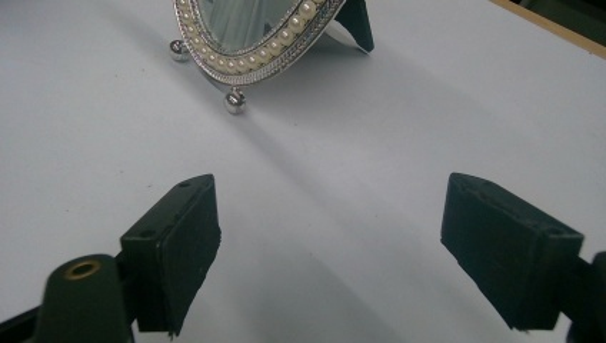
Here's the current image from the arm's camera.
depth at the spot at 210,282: 12.1 centimetres.
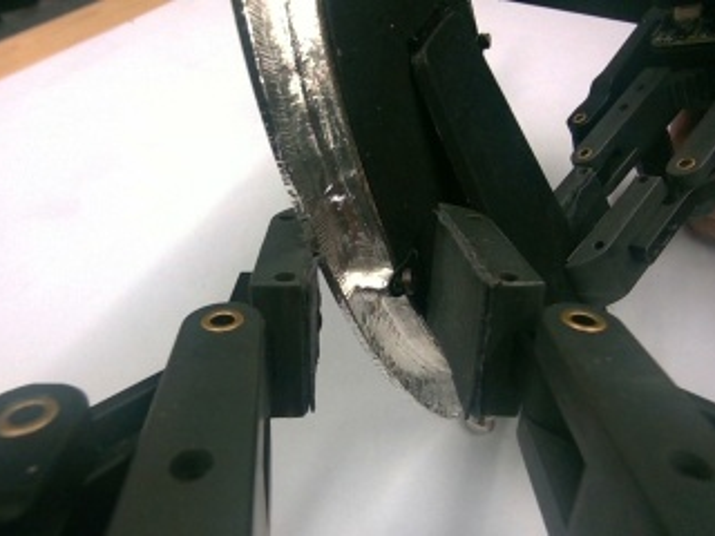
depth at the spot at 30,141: 27.2 centimetres.
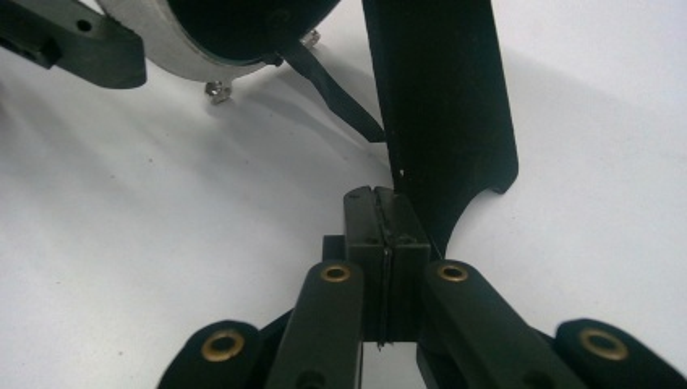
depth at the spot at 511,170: 14.2 centimetres.
